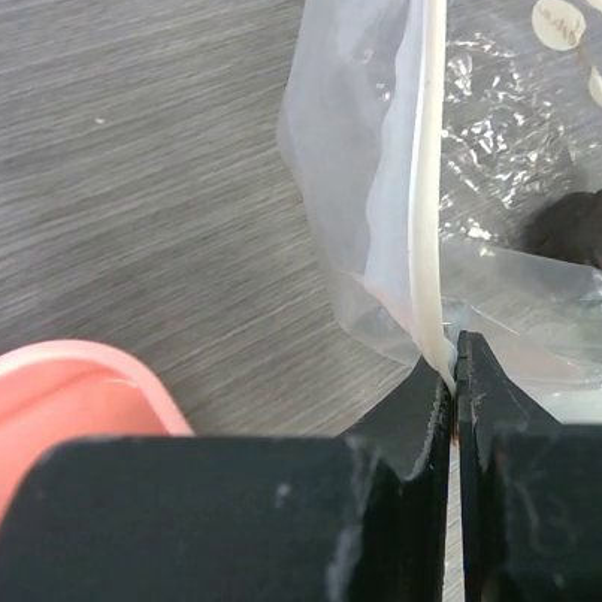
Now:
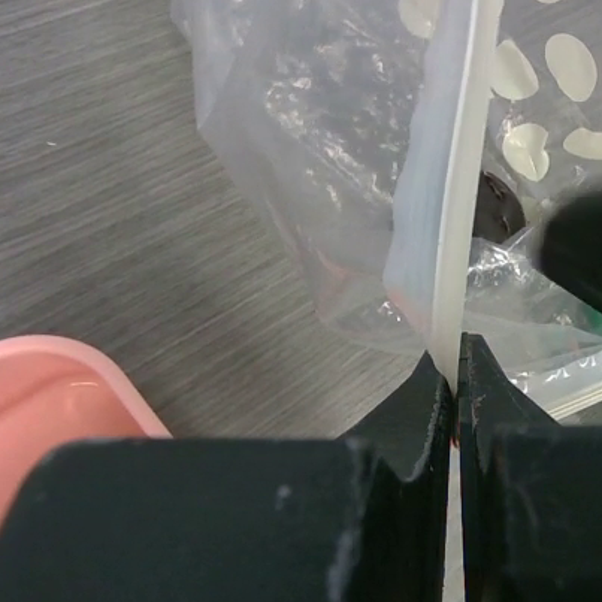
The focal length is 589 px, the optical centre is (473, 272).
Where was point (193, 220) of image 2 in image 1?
[240, 213]
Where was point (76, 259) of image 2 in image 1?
[116, 246]
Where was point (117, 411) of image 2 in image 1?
[143, 410]
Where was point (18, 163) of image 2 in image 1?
[64, 139]
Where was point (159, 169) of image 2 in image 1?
[209, 156]
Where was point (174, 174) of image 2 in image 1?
[224, 162]
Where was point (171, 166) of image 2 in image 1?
[221, 154]
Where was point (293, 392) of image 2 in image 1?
[331, 404]
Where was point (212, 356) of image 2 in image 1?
[250, 360]
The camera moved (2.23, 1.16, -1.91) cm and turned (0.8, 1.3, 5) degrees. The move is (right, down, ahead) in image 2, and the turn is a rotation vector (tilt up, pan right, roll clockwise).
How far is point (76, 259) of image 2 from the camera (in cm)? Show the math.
In image 1: (116, 246)
Lens distortion: small
Corrected for the turn = (116, 246) rotated by (-0.8, -1.3, -5) degrees = (97, 286)
Parallax in y = 286 - 259 = 27 px
Pixels from centre = 286 - 272 = 14 px
Depth = (focal length * move down - pixels from centre * move ahead) / parallax = (589 * 1.16 - 14 * (-1.91)) / 27 = (683.24 - (-26.74)) / 27 = 709.98 / 27 = 26.3 cm
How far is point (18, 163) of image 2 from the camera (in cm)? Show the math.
In image 1: (64, 139)
Lens distortion: too large to triangulate
Depth ≈ 25.4 cm
